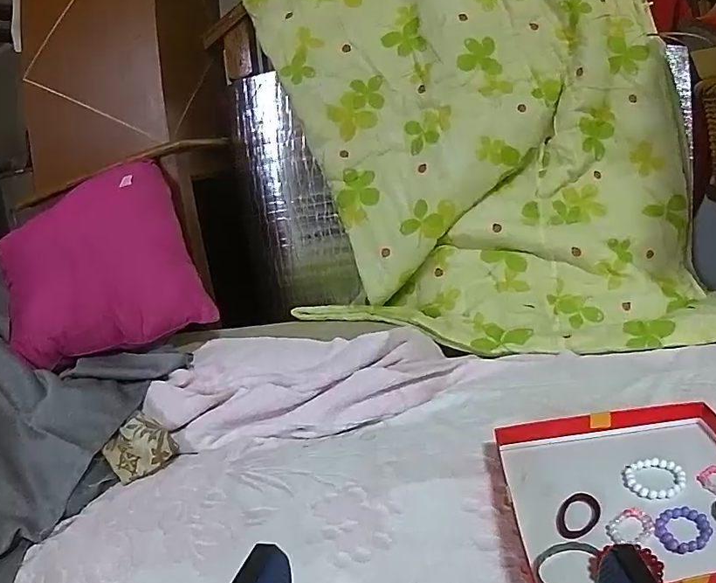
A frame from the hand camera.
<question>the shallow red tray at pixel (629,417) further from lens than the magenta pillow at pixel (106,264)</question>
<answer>no</answer>
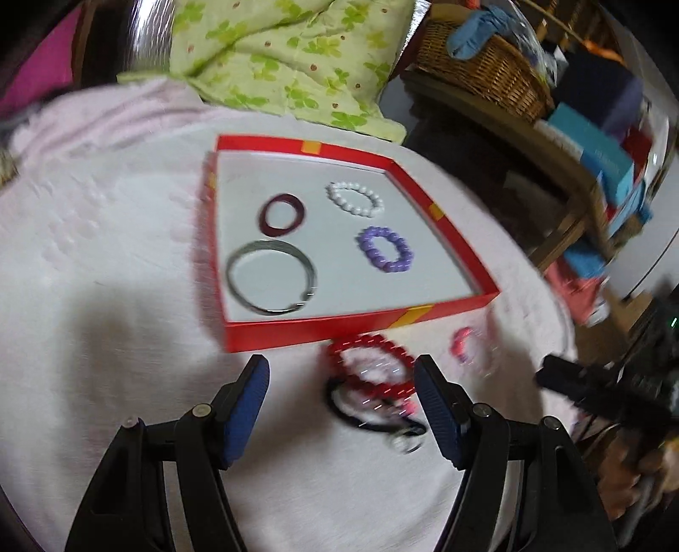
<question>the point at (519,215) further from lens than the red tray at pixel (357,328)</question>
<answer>yes</answer>
